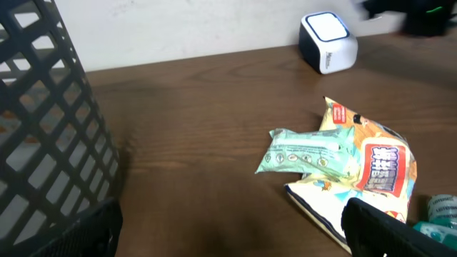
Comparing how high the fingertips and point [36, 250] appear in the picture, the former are higher.
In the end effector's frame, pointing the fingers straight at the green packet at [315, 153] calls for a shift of 10.4 cm right and 7.9 cm down.
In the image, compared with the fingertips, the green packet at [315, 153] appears higher.
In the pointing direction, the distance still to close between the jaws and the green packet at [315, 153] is 17.1 cm.
